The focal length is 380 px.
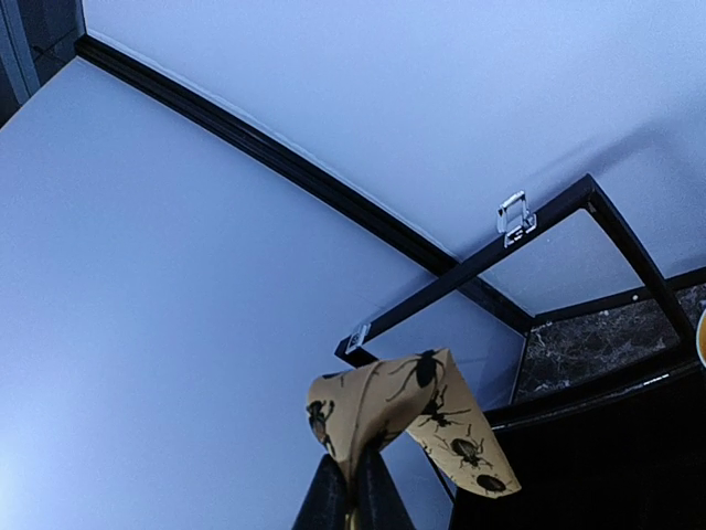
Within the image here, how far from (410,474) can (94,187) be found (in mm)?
603

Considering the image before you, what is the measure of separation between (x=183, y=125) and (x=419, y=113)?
1.141ft

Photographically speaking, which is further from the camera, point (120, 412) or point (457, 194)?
point (457, 194)

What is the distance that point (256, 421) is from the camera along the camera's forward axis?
1.454 feet

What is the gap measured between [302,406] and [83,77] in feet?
1.997

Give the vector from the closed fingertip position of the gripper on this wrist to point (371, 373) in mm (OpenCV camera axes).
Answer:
(5, -25, 8)

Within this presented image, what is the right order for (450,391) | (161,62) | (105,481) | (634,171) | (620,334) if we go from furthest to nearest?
(161,62) > (620,334) > (105,481) > (634,171) > (450,391)

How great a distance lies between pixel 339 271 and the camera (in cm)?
55.2

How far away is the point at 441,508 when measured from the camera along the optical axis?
1.602ft

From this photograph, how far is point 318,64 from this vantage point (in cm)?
37.9

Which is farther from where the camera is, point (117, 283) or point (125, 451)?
point (117, 283)

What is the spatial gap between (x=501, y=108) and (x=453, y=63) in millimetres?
66

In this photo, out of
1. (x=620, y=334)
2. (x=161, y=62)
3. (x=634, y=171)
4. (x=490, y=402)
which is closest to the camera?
(x=634, y=171)

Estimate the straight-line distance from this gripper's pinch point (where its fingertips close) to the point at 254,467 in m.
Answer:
0.404

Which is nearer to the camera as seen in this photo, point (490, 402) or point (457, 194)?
point (457, 194)

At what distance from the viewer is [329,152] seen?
50.8 cm

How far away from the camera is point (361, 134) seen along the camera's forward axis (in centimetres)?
45.1

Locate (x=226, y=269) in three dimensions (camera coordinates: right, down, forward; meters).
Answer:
(-0.154, 0.005, 0.483)

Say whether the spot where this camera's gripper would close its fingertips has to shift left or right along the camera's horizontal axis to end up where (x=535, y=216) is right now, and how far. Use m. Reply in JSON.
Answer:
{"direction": "right", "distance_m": 0.132}

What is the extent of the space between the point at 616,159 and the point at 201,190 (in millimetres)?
514

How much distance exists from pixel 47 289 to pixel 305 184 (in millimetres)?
389

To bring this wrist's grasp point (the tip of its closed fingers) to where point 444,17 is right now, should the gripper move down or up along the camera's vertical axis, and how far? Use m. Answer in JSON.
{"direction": "up", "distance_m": 0.273}

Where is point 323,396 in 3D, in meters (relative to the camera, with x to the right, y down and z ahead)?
(-0.005, 0.035, 0.099)

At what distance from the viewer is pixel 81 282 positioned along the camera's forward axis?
1.301ft

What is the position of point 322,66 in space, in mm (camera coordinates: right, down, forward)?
(-23, -220, 380)

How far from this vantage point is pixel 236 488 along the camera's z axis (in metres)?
0.406

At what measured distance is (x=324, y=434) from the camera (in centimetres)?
9.1
